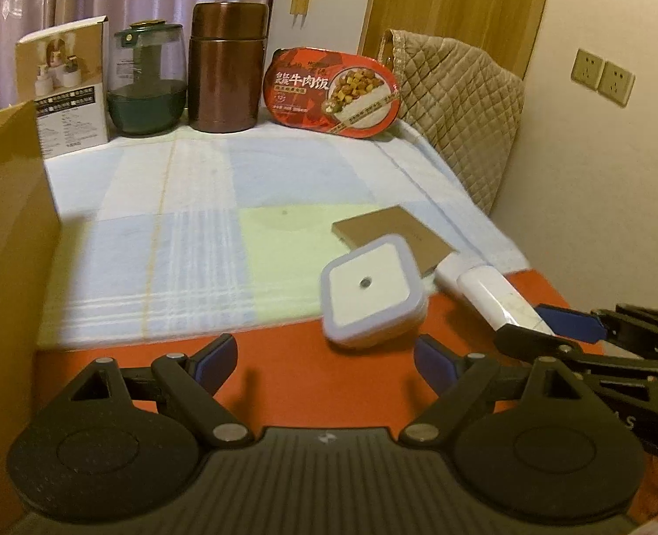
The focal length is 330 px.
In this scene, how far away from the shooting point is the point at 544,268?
2.417ft

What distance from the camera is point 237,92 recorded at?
39.7 centimetres

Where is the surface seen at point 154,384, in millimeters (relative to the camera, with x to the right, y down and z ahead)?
(-55, 37, 88)

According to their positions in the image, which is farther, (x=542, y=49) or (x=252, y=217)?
(x=542, y=49)

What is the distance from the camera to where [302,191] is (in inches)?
13.18

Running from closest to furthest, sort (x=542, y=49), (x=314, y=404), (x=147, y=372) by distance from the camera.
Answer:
(x=147, y=372) < (x=314, y=404) < (x=542, y=49)

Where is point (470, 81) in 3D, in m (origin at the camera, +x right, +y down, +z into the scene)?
(0.297, -0.386, 0.556)

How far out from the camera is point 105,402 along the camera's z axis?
6.1 centimetres

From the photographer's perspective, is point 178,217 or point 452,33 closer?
point 178,217

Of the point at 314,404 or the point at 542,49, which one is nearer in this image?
the point at 314,404

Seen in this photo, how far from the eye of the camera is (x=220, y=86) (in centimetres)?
38.0

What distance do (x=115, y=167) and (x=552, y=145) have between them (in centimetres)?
90.2

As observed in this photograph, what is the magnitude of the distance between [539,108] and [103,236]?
3.059ft

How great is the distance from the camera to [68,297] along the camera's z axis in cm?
18.5

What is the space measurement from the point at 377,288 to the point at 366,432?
0.13 metres

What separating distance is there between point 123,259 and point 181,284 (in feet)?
0.20

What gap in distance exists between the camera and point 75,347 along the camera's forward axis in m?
0.16

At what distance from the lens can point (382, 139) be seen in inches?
18.96

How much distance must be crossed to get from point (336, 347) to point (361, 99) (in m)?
0.38

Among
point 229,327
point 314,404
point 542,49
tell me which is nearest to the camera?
point 314,404

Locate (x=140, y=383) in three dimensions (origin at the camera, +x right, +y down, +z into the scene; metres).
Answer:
(-0.060, 0.037, 0.087)

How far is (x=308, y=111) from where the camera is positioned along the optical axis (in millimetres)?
451

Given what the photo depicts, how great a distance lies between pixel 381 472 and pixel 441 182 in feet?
1.37
